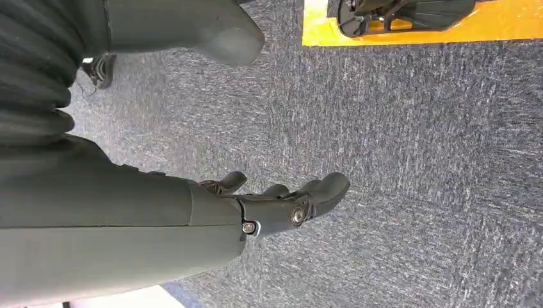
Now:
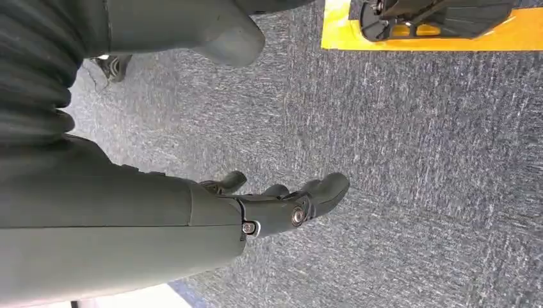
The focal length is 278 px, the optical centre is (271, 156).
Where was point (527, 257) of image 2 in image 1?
[502, 236]
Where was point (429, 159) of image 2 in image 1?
[409, 148]
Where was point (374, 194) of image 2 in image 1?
[359, 185]
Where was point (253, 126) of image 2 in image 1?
[241, 124]
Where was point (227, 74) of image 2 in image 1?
[213, 75]
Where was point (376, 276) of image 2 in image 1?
[365, 265]
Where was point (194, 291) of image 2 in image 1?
[190, 293]
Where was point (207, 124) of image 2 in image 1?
[195, 125]
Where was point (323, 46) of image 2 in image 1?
[304, 44]
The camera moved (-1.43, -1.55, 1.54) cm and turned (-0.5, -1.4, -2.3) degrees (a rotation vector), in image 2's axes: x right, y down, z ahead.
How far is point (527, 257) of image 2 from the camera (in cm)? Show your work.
Match in image 1: (502, 236)
Lens distortion: small
Without the rotation = (502, 236) rotated by (0.5, 1.4, 2.3) degrees = (510, 245)
Parallax in x = 510 - 527 = -17 px
Pixels from centre = 510 - 271 = 239 px
Depth = (focal length * move right - pixels from centre * move ahead) / parallax = (278 * (-1.43) - 239 * 1.54) / (-17) = (-397.54 - 368.06) / (-17) = -765.6 / (-17) = 45.0 cm
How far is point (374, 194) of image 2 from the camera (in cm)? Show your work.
Match in image 1: (359, 185)
Lens distortion: small
Without the rotation = (359, 185) rotated by (0.5, 1.4, 2.3) degrees = (365, 186)
Parallax in x = 365 - 374 = -9 px, too small to triangulate
Estimated depth ≈ 60.5 cm
